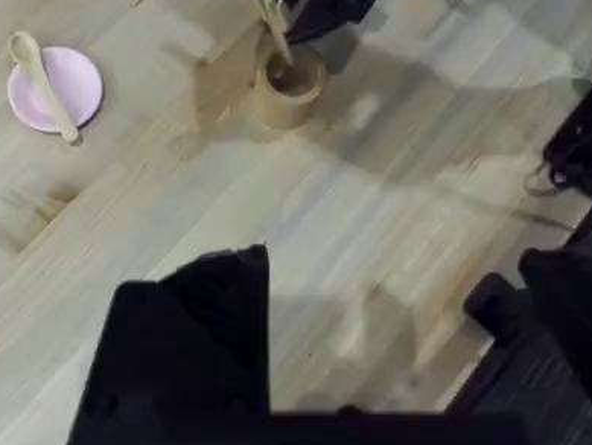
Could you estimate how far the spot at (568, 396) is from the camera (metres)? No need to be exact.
1.32 m
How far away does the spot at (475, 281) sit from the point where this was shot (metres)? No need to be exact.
0.51 m
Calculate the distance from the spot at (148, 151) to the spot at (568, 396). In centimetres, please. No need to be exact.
122 cm
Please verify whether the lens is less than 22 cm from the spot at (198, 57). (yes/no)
no
